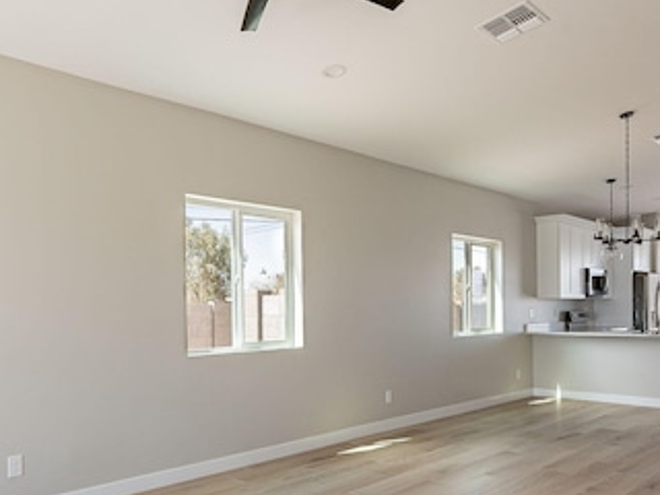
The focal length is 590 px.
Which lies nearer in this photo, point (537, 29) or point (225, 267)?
point (537, 29)

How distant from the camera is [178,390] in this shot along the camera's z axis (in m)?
4.18

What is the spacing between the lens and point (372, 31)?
3663mm

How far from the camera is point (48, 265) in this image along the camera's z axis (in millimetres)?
3628

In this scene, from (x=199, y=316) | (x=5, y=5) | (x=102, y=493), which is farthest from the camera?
(x=199, y=316)

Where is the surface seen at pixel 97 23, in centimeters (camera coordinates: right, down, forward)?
(-126, -118, 335)

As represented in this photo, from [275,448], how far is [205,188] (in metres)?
2.18

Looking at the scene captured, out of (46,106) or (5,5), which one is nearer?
(5,5)

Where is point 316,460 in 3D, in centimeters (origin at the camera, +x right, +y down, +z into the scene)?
(-11, 177, 465)

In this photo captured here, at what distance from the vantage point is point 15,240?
11.5 ft

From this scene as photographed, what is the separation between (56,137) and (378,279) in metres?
3.23

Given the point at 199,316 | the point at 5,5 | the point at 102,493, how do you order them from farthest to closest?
the point at 199,316 → the point at 102,493 → the point at 5,5

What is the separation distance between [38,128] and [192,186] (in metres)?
1.11

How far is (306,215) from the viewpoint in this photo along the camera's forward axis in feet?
17.3

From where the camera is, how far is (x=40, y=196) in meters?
3.64

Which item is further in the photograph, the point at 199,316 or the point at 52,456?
the point at 199,316

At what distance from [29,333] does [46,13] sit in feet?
5.83

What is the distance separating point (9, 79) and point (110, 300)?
1428mm

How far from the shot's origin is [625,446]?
5.03 metres

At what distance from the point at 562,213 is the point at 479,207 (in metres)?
2.24

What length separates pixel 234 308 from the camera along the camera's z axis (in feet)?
15.6

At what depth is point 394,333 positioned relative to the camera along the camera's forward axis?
6.03 meters

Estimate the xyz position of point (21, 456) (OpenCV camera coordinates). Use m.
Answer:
(-1.86, 1.26, 3.39)
